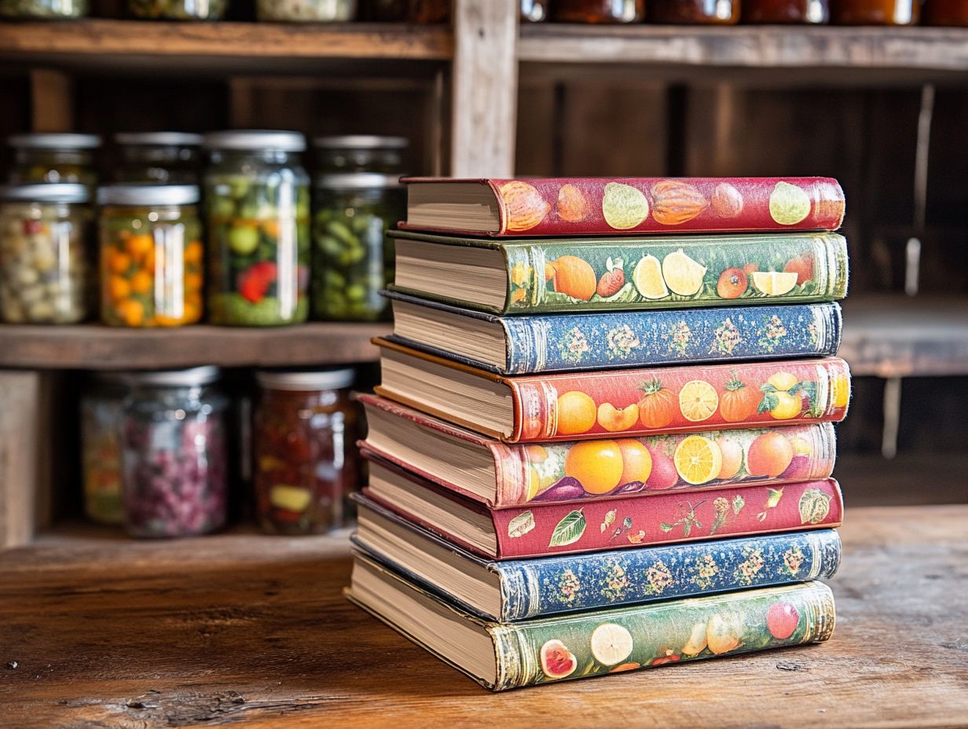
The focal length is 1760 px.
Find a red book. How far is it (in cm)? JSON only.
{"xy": [625, 204], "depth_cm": 103.2}
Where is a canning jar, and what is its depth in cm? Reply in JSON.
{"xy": [257, 228], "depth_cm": 134.8}
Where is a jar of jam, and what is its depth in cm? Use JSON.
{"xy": [305, 450], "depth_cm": 132.9}
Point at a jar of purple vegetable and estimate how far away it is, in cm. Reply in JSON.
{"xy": [174, 454], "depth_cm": 132.0}
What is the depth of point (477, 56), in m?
1.30
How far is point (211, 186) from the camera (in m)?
1.35
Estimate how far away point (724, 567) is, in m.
1.07
